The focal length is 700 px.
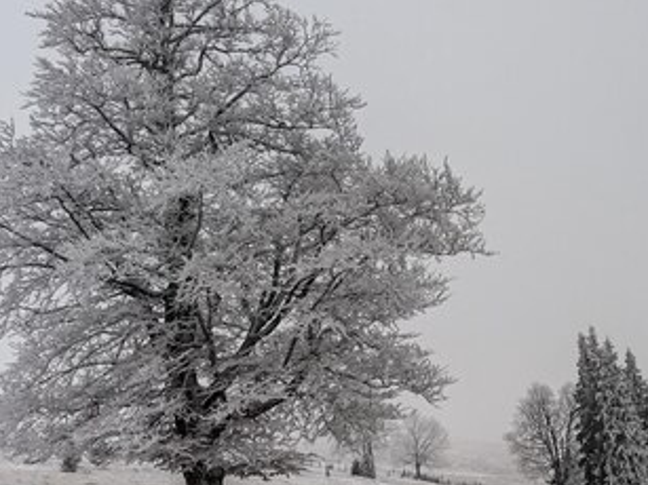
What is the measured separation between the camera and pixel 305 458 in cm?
1584

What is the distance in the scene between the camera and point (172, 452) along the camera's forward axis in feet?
48.5

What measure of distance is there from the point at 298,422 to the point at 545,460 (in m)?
49.0

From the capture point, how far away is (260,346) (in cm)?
1530

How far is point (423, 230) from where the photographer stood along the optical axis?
575 inches

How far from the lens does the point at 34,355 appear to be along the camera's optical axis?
15.7 metres

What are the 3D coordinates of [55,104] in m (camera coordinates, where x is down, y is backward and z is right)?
(-2.92, -16.01, -5.62)

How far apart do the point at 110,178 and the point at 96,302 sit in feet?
9.06

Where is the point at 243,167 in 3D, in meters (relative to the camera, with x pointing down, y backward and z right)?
(-1.43, -13.95, -1.50)

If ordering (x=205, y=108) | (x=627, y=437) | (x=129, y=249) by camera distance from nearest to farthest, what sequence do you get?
(x=129, y=249)
(x=205, y=108)
(x=627, y=437)

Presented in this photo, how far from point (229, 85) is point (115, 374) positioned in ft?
22.9

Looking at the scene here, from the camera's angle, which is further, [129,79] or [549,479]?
[549,479]

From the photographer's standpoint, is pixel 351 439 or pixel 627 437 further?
pixel 627 437

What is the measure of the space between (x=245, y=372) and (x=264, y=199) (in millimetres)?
4024

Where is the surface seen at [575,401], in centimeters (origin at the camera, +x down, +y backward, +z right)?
(1194, -4996, 1877)

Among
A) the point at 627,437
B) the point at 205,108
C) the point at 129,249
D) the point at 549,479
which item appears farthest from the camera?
the point at 549,479

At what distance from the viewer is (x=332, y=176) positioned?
16137mm

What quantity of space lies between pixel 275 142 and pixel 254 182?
4.24 feet

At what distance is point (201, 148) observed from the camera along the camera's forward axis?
56.0 feet

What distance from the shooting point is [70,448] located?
1538 centimetres

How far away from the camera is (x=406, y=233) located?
14238 millimetres

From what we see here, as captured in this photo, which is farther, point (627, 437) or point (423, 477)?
point (423, 477)

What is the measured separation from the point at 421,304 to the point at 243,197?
4.35 m
